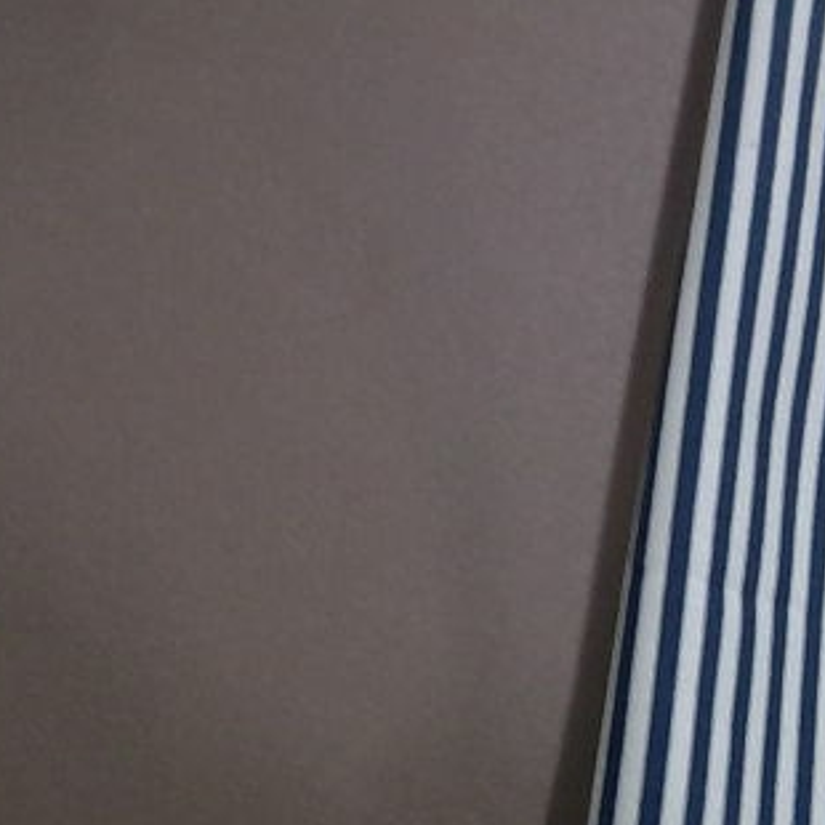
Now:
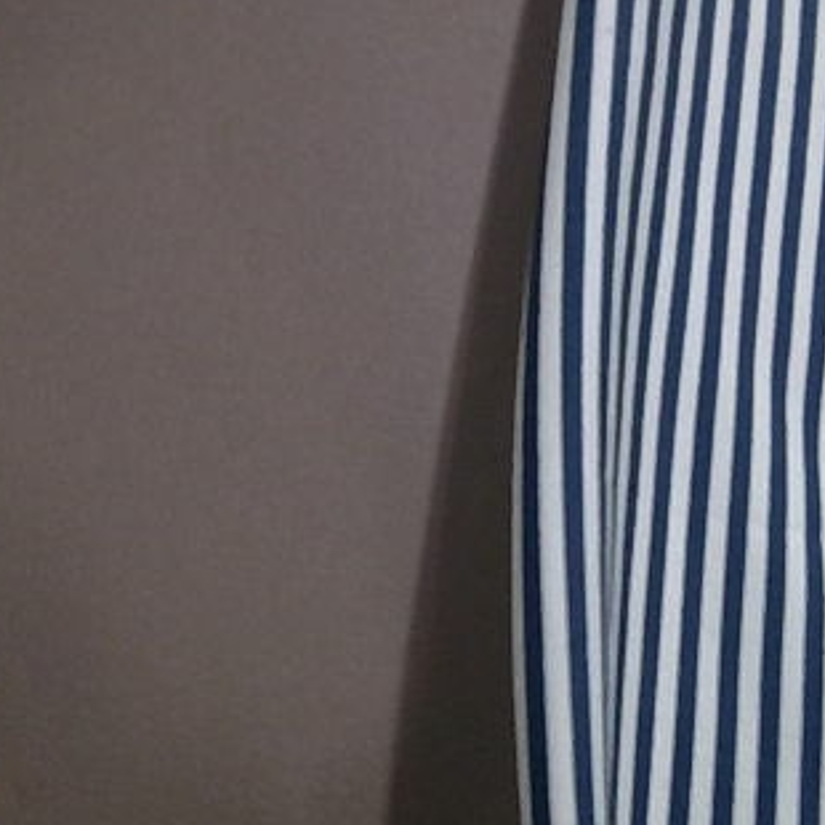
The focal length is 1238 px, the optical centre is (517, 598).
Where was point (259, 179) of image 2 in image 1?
[418, 287]
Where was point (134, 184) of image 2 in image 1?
[297, 293]
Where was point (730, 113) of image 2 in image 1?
out of view
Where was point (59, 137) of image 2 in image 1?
[226, 246]
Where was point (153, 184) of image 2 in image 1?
[315, 293]
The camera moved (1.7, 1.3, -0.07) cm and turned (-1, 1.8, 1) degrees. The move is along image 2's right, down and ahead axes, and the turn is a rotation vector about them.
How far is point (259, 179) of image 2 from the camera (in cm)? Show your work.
Same point in image 1: (418, 287)
Lens distortion: small
With the camera's turn undone = (418, 287) rotated by (1, -1.8, -1) degrees = (373, 265)
Shift in x = 373 − 259 = 114 px
Pixels from centre = 373 − 517 = -144 px
Depth = (focal length × move right − pixels from centre × move ahead) ÷ shift = (1238 × 1.7 − (-144) × (-0.07)) ÷ 114 = (2104.6 − 10.08) ÷ 114 = 2094.52 ÷ 114 = 18.4 cm
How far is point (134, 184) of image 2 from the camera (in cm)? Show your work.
Same point in image 1: (297, 293)
Lens distortion: small
With the camera's turn undone = (297, 293) rotated by (1, -1.8, -1) degrees = (250, 272)
Shift in x = 250 − 134 = 116 px
Pixels from centre = 250 − 517 = -267 px
Depth = (focal length × move right − pixels from centre × move ahead) ÷ shift = (1238 × 1.7 − (-267) × (-0.07)) ÷ 116 = (2104.6 − 18.69) ÷ 116 = 2085.91 ÷ 116 = 18.0 cm
